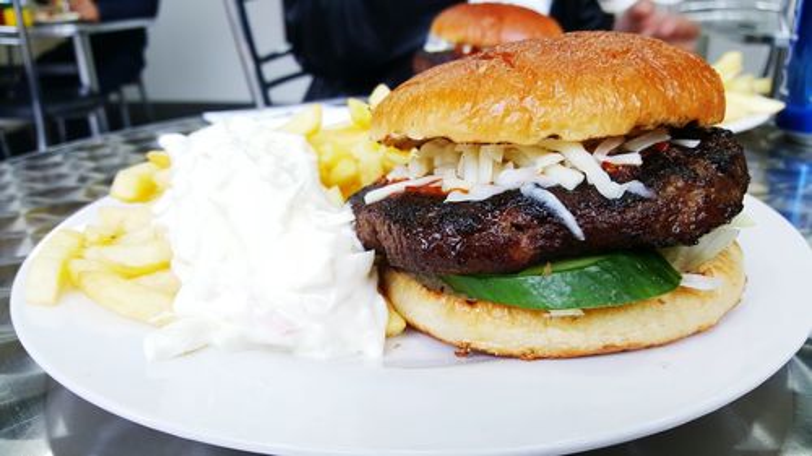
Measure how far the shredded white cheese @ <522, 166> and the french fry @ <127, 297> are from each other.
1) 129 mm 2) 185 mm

1

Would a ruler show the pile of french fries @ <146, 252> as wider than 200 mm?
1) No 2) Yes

1

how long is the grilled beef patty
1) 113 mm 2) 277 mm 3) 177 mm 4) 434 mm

1

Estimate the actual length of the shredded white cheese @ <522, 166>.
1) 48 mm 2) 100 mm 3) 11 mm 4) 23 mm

2

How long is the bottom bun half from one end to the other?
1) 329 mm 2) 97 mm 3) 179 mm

2

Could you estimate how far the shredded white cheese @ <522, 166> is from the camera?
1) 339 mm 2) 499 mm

1

